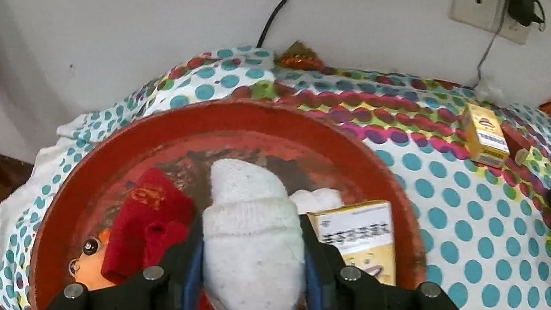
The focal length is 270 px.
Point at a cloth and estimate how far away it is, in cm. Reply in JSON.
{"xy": [407, 118], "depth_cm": 31.3}
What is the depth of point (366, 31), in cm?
35.2
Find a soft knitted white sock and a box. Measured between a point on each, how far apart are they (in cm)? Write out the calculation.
Soft knitted white sock: pixel (254, 253), depth ≈ 8.8 cm
Box: pixel (476, 130), depth ≈ 25.1 cm
Gap in the image plane ≈ 28.3 cm
Depth gap = 25.1 - 8.8 = 16.3 cm
Total distance = √(gap in the image plane² + depth gap²) = √(28.3² + 16.3²) = 32.7 cm
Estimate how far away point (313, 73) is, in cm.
39.3
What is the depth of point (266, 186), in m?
0.11
